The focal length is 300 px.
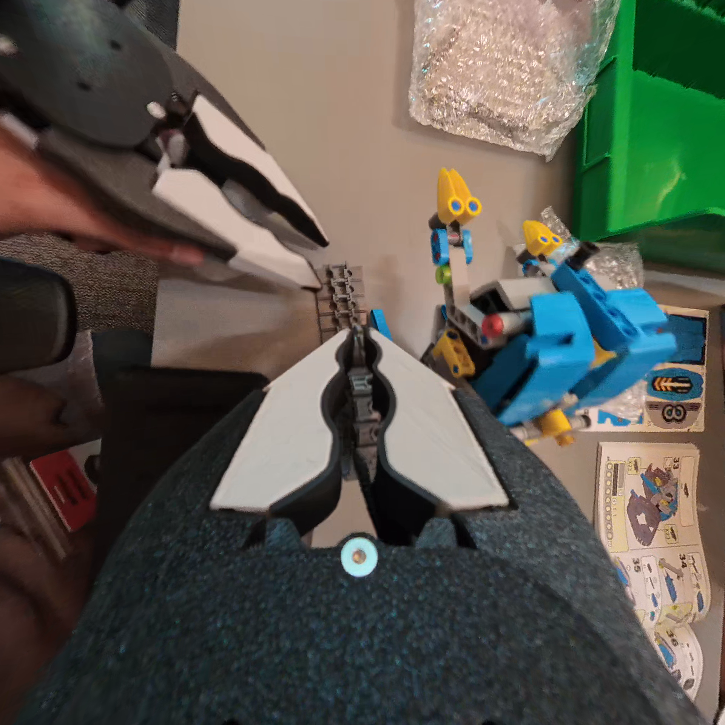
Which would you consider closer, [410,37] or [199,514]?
[199,514]

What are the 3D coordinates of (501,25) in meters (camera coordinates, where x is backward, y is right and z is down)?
(-0.239, 0.109, -0.265)

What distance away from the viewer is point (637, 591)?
11.24 inches

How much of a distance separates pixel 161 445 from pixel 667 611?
0.470 m

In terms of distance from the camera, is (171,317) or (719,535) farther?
(719,535)

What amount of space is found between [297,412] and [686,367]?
1.409 ft

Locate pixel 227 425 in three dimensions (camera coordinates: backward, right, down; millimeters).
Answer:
(-83, -37, 17)

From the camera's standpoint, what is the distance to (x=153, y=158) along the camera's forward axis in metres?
0.133

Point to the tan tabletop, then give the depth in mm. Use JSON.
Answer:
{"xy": [255, 321], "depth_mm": 226}

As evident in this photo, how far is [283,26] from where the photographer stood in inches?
8.93

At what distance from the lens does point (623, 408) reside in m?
0.256

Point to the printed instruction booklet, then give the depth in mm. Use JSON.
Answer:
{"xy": [651, 529], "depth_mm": 302}

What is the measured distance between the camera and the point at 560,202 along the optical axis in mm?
284

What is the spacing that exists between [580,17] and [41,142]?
1.290 ft

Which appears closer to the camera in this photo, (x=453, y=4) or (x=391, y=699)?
(x=391, y=699)

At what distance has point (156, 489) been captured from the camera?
2.63 inches

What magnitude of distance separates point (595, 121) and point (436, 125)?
13.3cm

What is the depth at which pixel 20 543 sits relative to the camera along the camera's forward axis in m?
0.181

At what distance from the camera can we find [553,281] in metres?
0.128
